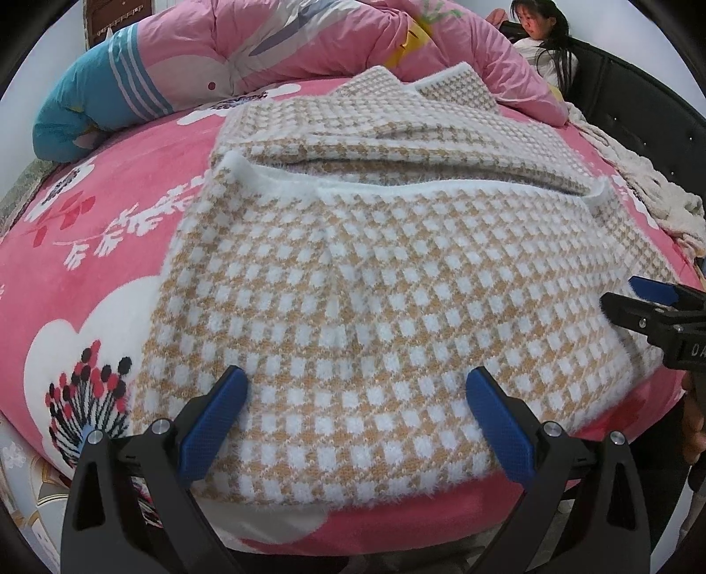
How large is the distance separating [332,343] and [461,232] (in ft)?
0.295

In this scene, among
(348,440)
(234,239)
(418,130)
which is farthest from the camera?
(418,130)

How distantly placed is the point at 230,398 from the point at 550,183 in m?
0.263

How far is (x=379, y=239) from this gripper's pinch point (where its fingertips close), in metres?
0.066

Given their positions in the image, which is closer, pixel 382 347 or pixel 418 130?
pixel 382 347

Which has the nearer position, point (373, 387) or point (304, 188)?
point (373, 387)

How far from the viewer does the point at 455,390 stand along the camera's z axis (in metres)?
0.101

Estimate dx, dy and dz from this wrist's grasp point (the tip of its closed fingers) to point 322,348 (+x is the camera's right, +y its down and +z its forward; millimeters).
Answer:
(-12, -14, -21)

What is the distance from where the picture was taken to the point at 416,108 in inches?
8.66

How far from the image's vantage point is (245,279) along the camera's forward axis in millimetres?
123

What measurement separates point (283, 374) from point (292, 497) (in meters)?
0.050

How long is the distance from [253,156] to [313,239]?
0.081 metres

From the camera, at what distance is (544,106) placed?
0.425m

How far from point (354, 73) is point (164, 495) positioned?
0.719 metres

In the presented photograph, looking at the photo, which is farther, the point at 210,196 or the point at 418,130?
the point at 418,130

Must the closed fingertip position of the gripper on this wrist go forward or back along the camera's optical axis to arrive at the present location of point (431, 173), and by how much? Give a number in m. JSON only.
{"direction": "forward", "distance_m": 0.035}

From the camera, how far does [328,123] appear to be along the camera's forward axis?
18.9 centimetres

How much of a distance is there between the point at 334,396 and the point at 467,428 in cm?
5.4

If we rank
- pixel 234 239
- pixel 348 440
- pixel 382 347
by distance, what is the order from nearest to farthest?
pixel 348 440 < pixel 382 347 < pixel 234 239

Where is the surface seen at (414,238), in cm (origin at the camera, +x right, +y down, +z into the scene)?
(3.2, -3.0, 13.6)

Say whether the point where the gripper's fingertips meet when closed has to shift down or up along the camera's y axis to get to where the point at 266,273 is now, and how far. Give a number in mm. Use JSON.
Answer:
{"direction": "up", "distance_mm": 46}

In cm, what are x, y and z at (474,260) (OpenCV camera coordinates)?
(6.1, -1.9, 12.6)

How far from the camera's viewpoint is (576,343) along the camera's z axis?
100 mm

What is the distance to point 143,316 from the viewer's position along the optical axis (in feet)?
0.390

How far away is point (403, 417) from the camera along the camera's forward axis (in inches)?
3.75

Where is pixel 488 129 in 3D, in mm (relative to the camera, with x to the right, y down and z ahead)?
(142, -176, 218)

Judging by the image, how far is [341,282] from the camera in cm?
12.3
